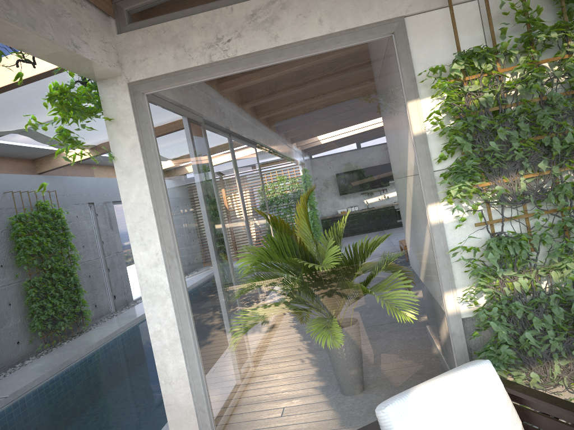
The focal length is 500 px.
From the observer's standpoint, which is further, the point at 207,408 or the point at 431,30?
the point at 207,408

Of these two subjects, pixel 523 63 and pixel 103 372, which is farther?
pixel 103 372

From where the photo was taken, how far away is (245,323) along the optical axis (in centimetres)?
332

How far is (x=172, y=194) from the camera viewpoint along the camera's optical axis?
334 centimetres

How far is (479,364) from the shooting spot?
233 cm

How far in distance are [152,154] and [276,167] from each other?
2.73 feet

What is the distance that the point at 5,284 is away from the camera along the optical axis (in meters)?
7.84

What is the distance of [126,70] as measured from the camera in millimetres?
3275

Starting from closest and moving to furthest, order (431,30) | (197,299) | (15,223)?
(431,30), (197,299), (15,223)

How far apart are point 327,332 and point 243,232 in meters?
0.86

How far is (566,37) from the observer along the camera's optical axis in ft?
9.22

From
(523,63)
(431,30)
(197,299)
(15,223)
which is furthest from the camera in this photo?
(15,223)

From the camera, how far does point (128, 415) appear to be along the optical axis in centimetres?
490

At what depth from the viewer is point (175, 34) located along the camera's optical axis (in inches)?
127

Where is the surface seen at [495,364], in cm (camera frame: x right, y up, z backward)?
(122, -87, -291)

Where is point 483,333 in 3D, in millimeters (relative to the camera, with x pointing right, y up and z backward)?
(1255, -757, -3174)

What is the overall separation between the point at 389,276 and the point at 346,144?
89 cm

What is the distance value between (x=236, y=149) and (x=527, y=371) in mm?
2243

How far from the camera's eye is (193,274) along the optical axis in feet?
11.0

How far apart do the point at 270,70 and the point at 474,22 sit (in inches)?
50.4

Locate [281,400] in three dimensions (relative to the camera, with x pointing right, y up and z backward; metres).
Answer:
(-0.04, -1.24, -3.32)

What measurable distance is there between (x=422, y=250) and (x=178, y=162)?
1.69 metres
